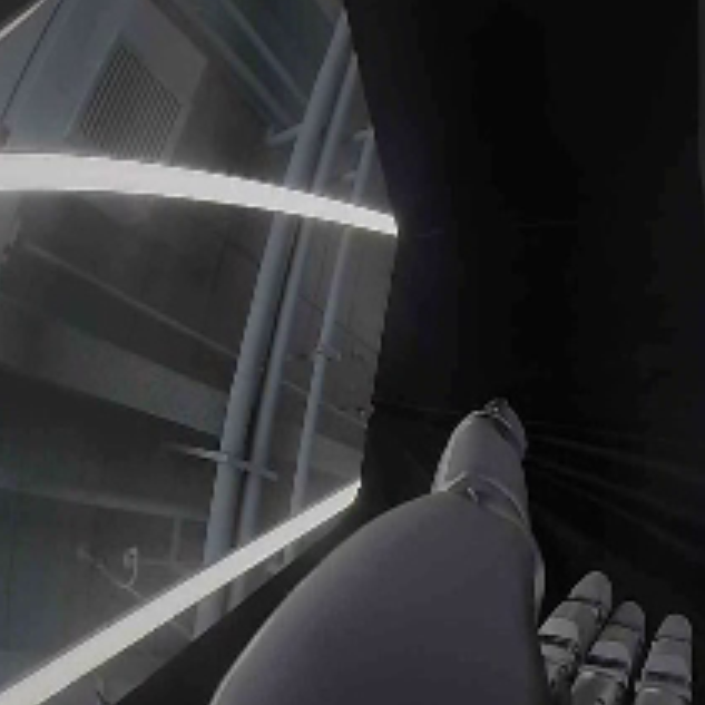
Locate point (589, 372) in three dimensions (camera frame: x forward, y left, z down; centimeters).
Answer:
(113.5, -65.0, 2.7)

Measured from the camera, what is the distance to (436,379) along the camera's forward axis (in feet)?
5.195

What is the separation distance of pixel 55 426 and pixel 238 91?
183.6cm

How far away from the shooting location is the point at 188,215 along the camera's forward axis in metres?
2.475

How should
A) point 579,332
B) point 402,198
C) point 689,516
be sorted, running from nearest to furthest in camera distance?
point 689,516 → point 579,332 → point 402,198

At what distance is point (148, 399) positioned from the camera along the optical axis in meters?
2.261

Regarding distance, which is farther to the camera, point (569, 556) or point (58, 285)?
point (58, 285)

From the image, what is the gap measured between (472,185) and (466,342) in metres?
0.461

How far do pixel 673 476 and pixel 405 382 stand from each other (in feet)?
3.239

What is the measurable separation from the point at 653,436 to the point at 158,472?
2.298 m

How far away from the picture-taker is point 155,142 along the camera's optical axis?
2360mm

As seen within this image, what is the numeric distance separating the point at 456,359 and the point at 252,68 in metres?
2.107

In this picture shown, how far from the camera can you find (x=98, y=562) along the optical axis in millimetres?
2145

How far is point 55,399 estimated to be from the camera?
1.970 m

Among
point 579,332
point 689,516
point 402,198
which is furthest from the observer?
point 402,198

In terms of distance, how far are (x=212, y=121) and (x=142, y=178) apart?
4.250 feet

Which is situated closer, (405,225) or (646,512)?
(646,512)

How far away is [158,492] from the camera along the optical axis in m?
2.327

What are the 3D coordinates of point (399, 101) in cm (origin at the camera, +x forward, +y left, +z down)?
(152.2, -13.8, -70.6)

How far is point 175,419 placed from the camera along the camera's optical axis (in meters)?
2.388

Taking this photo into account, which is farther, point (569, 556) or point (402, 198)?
point (402, 198)

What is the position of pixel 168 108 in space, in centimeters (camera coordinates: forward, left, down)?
(241.0, 105.2, -111.0)

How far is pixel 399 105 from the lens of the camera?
1.531m
